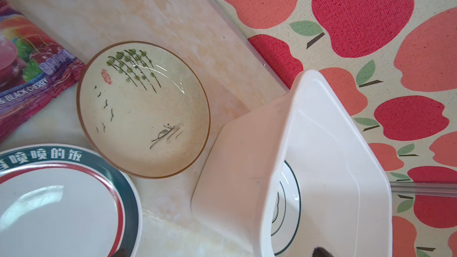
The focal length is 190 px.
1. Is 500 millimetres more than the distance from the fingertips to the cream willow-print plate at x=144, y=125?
Yes
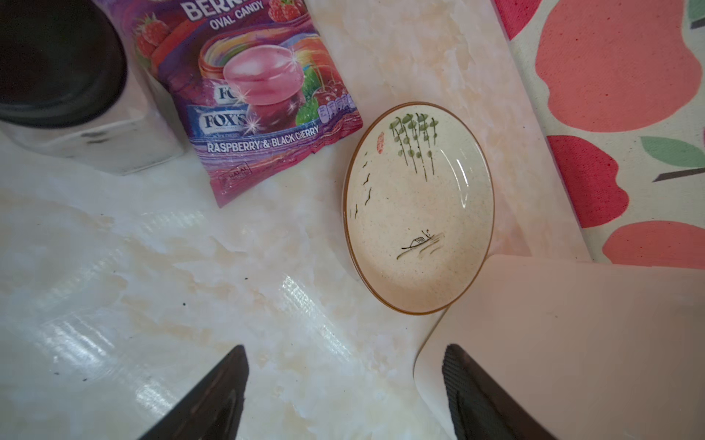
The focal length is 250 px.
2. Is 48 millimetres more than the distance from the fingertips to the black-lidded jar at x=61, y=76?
No
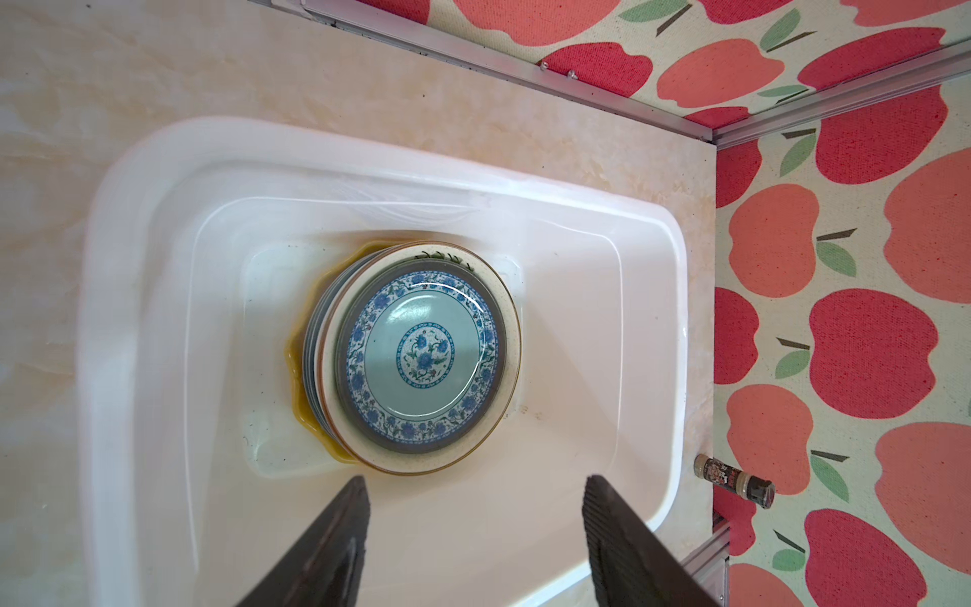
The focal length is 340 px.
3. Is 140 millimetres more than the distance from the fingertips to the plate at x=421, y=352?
No
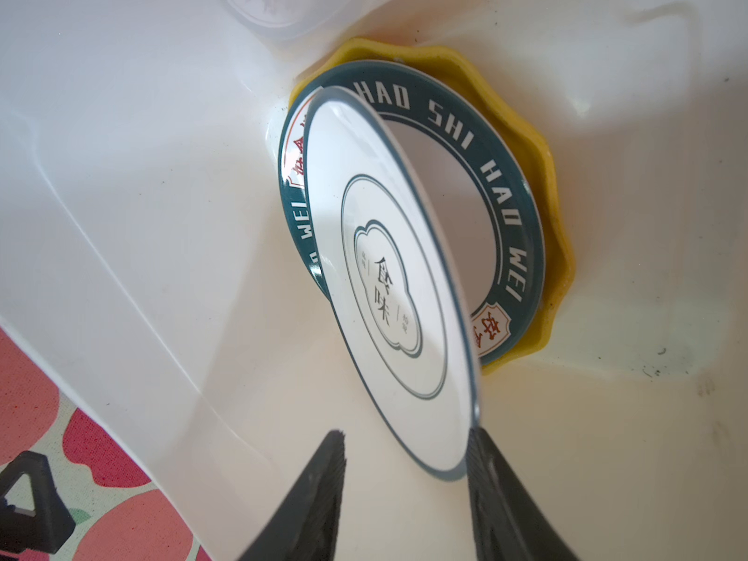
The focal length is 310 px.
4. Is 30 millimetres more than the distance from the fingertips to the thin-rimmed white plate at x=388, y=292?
No
